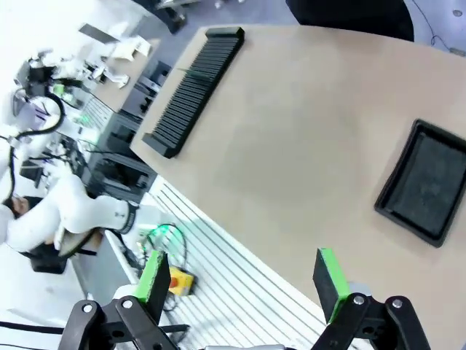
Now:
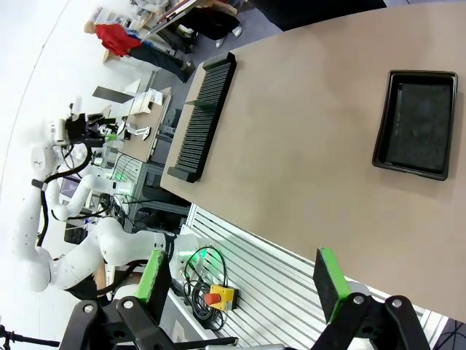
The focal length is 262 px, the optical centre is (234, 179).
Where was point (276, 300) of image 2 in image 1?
[234, 297]
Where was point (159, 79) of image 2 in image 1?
[148, 25]
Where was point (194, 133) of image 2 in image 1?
[180, 104]
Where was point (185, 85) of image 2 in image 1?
[173, 38]
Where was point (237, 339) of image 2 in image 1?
[188, 327]
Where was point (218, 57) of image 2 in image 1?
[226, 29]
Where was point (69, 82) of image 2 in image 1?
[56, 11]
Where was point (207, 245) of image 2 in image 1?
[170, 222]
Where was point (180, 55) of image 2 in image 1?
[176, 5]
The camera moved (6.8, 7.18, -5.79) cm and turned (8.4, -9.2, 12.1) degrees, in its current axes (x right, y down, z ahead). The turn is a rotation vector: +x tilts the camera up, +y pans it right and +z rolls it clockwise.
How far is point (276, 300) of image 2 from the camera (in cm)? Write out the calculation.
In image 1: (234, 297)
Lens distortion: too large to triangulate
Estimated depth ≈ 69.5 cm
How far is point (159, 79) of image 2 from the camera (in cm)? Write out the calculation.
In image 1: (148, 25)
Lens distortion: too large to triangulate
Estimated depth ≈ 461.8 cm
